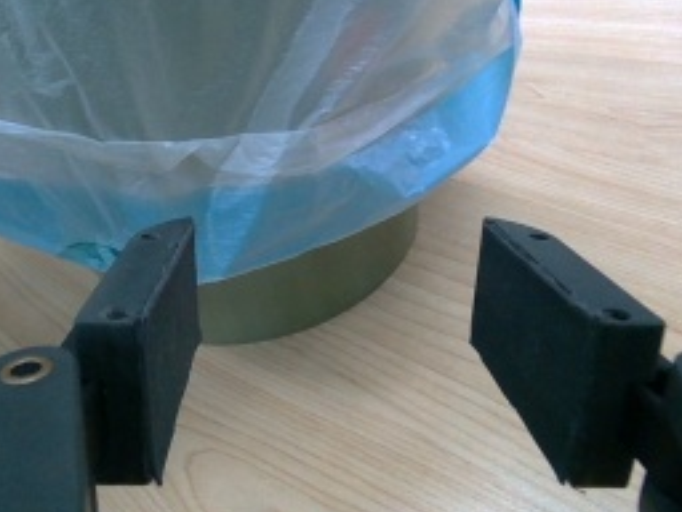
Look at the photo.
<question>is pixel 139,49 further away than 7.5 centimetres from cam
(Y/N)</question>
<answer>Y</answer>
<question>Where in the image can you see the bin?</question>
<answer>307,289</answer>
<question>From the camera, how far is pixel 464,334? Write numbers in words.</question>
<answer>twenty-three centimetres</answer>
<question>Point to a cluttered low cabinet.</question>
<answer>no cluttered low cabinet in this image</answer>
